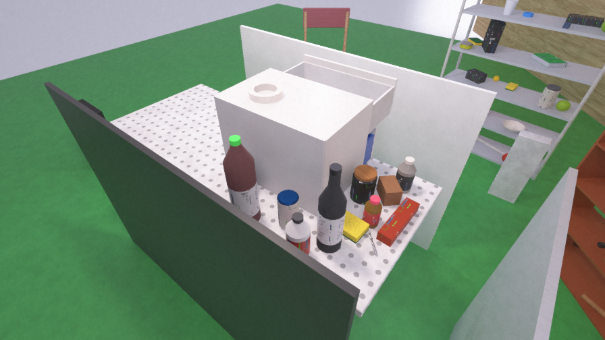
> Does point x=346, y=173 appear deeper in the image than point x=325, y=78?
No.
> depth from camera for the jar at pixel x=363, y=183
Approximately 100.3cm.
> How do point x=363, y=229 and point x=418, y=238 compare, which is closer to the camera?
Point x=363, y=229.
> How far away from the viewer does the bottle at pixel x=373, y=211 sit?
Approximately 94.3cm.
